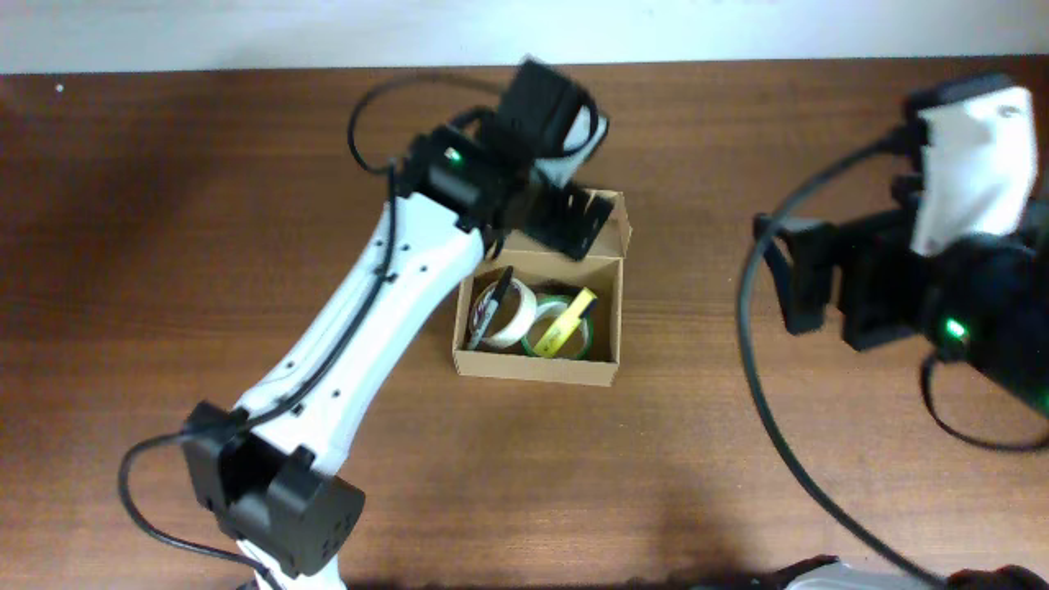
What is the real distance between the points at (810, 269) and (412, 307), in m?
0.233
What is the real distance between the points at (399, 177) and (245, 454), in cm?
20.6
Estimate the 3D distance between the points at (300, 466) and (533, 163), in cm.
26.0
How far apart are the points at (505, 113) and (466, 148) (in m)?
0.061
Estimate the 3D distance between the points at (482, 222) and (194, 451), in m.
0.221
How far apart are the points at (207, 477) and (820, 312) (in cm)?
37.1
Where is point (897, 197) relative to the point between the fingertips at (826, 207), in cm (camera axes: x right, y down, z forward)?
4.8, -0.7, 0.6
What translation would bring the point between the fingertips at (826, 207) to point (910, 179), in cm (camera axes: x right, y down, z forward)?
4.8, -1.6, -1.0
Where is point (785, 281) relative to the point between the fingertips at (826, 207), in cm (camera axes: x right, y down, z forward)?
-3.9, 4.7, -3.8
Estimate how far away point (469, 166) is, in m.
0.489
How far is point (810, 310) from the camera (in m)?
0.401
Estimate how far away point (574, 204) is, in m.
0.658
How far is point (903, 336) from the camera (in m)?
0.402
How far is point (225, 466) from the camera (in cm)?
48.0
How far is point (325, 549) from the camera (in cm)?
48.2
